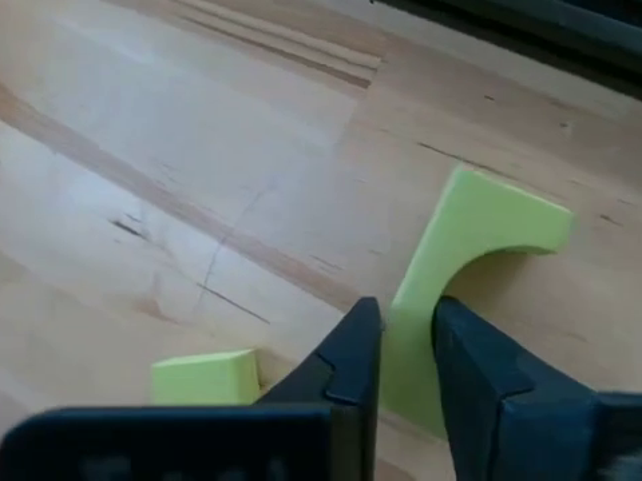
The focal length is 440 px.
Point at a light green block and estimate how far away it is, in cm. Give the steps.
Position in the image: (209, 380)
Opposite edges: (153, 382), (257, 376)
Size in pixels = √((257 − 153)² + (382 − 376)²) = 104 px
True size ≈ 2.9 cm
Distance = focal length × true size ÷ size in pixels = 440 × 2.9 ÷ 104 = 12.3 cm
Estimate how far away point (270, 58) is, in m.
0.133
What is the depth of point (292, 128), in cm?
13.1
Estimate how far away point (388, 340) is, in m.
0.100
